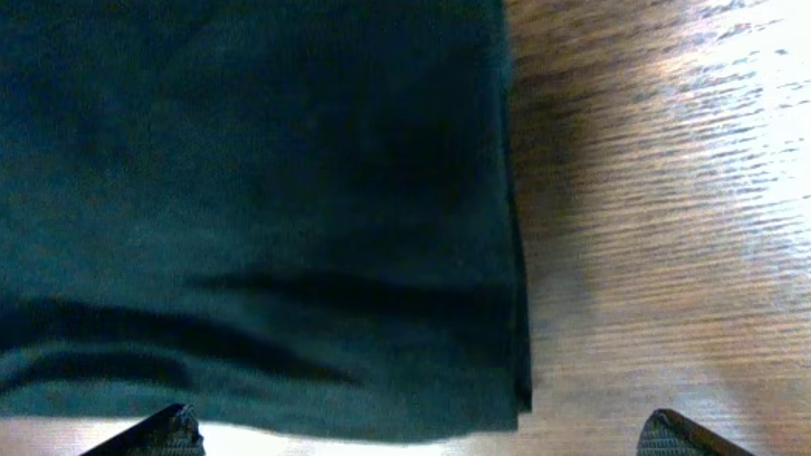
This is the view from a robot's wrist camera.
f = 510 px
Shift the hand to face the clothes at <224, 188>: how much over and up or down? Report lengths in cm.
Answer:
3.8 centimetres to the left / 4.1 centimetres up.
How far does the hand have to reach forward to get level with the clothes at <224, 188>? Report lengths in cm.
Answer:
2.1 centimetres.
